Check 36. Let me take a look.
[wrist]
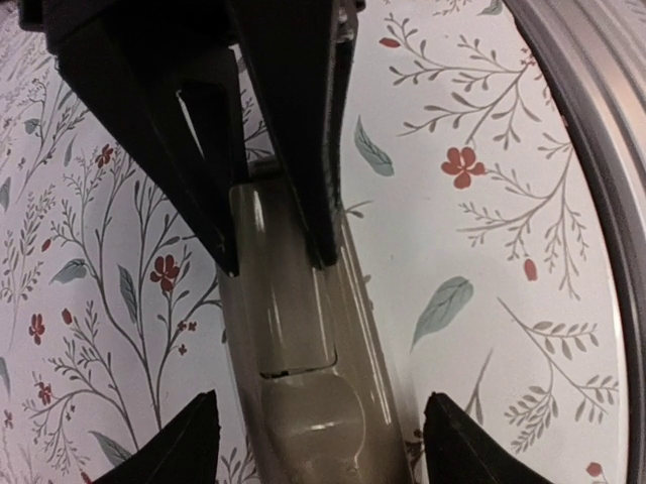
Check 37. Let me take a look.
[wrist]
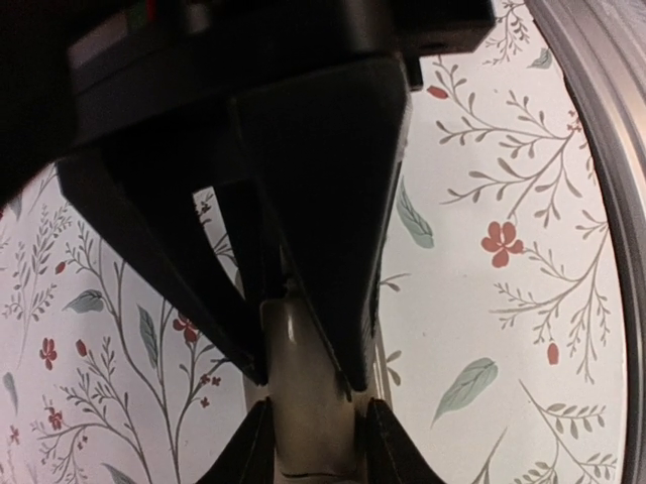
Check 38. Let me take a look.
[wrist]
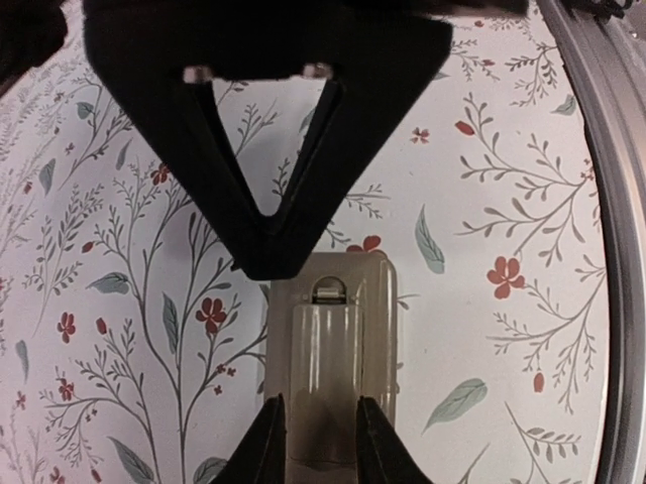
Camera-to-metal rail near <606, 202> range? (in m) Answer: 0.140 metres
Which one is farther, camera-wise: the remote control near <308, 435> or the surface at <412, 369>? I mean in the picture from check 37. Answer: The surface at <412, 369>
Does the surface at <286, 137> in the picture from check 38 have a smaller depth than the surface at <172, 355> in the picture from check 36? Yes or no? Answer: No
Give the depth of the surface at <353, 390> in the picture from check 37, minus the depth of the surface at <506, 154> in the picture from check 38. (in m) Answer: -0.067 metres
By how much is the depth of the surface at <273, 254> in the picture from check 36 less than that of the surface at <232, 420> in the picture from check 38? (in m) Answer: 0.037 metres
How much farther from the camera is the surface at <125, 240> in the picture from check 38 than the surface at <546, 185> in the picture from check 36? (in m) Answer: 0.046 metres
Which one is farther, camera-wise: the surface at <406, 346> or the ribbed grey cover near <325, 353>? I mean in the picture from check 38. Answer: The surface at <406, 346>
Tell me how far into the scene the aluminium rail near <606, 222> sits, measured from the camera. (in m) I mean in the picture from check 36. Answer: 0.120 metres
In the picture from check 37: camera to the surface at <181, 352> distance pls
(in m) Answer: 0.129 metres
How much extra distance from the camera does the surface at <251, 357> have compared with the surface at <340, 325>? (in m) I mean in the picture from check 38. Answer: 0.027 metres
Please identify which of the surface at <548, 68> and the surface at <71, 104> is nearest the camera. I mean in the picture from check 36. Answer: The surface at <548, 68>
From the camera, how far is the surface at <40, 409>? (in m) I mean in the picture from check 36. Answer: 0.126 metres
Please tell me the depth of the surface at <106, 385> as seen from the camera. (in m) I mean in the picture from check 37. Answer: 0.129 metres
